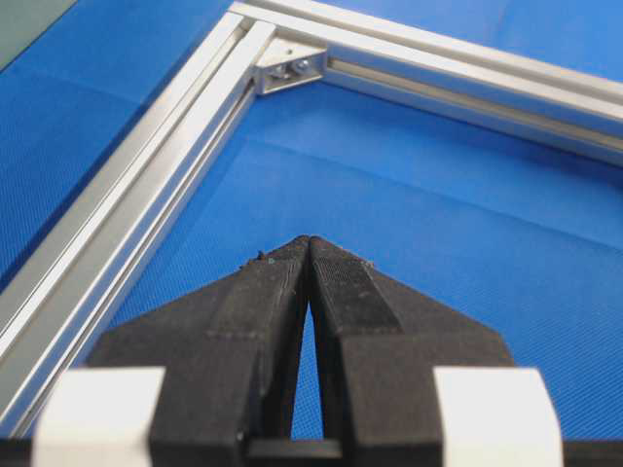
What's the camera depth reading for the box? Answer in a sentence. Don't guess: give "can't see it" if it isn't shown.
can't see it

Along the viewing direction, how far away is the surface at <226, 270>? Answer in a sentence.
Its depth is about 26.4cm.

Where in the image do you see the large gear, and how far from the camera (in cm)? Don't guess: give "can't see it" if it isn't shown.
can't see it

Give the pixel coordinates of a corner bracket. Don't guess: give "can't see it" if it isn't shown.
<287, 66>

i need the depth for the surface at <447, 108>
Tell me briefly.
Looks like 32.6cm.

